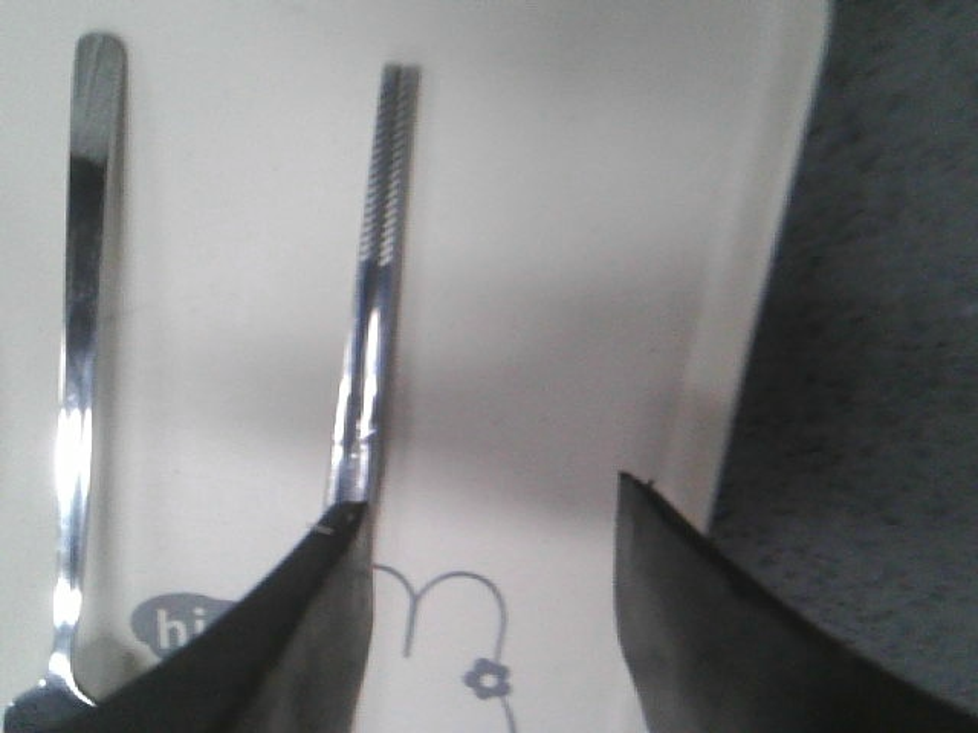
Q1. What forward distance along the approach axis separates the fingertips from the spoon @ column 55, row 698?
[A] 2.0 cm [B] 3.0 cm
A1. [B] 3.0 cm

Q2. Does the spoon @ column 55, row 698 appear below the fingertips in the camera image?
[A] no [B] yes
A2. [B] yes

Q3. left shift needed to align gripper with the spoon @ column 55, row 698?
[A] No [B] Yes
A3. [B] Yes

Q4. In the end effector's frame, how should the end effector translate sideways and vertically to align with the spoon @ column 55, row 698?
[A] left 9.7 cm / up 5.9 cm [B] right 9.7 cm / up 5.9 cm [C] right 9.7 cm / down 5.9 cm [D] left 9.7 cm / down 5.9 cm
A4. [D] left 9.7 cm / down 5.9 cm

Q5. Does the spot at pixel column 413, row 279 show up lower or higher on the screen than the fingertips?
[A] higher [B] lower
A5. [A] higher

